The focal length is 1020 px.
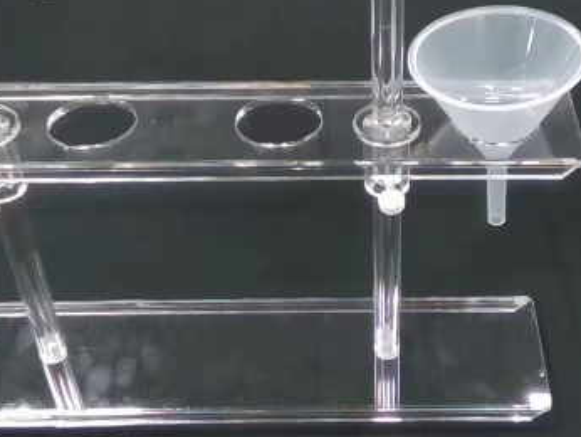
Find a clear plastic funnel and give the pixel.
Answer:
[499, 84]

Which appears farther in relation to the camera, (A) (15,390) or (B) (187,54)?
(B) (187,54)

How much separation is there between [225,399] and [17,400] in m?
0.12

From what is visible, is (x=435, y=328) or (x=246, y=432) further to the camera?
(x=435, y=328)

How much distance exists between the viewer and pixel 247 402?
2.057ft

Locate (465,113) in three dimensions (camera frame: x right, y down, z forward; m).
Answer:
(0.083, -0.050, 0.482)

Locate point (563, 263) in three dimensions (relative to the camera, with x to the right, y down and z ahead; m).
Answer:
(0.191, 0.031, 0.706)

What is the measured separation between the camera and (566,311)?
670 mm

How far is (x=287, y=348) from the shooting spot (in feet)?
2.16

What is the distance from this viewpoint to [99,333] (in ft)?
2.22

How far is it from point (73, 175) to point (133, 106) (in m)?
0.06

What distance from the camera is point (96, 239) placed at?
0.75 meters

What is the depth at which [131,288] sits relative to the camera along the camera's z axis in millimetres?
711

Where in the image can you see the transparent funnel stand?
(205, 360)

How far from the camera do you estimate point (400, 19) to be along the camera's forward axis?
1.595ft

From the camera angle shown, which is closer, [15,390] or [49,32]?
[15,390]

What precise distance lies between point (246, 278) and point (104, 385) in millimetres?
123

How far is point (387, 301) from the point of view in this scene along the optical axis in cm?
60.5

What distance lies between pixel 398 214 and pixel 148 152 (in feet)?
0.46
